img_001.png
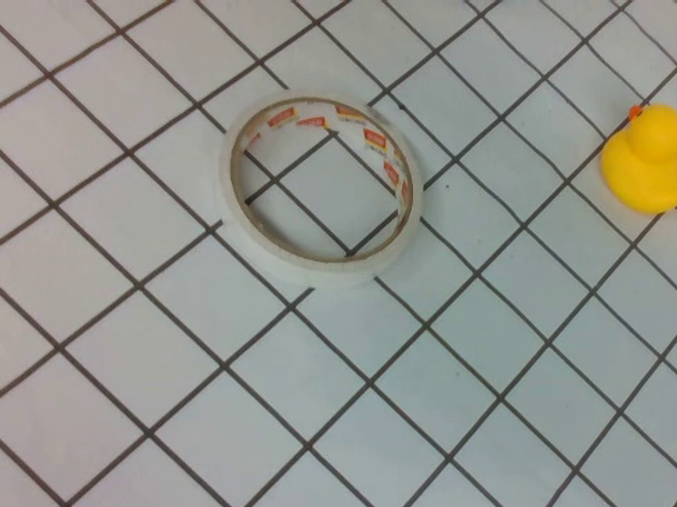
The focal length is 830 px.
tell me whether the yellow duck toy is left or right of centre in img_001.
right
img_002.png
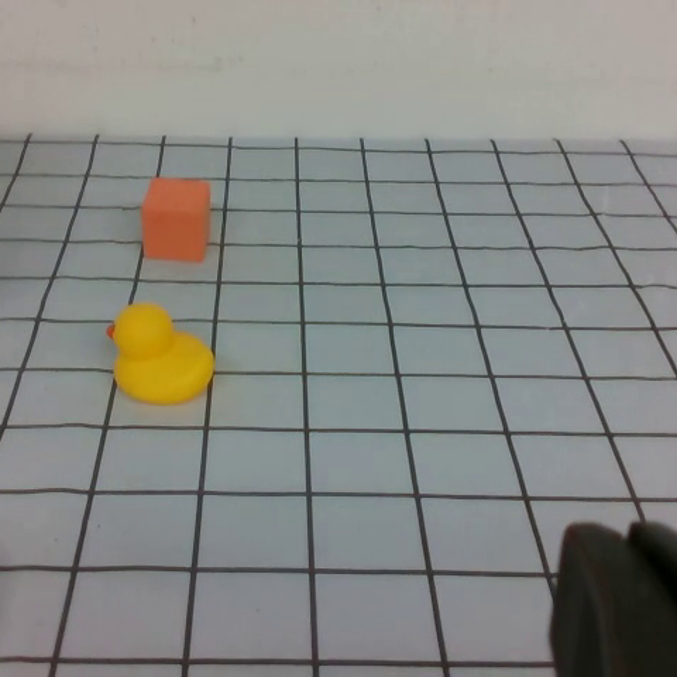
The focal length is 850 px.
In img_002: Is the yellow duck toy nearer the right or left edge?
left
